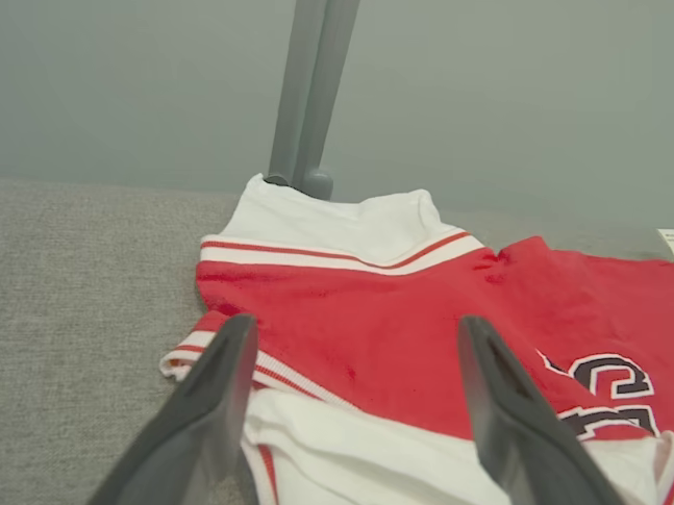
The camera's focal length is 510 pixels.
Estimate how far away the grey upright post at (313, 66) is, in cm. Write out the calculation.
Real span ≈ 6.6 cm
Edge pixels: (285, 62), (342, 72)
Span in the image = √((342 − 285)² + (72 − 62)²) = 58 px
Depth = focal length × real span / span in the image = 510 × 6.6 / 58 = 58.0 cm
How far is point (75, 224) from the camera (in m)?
0.25
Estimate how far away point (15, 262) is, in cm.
20.9
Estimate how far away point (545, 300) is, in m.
0.26
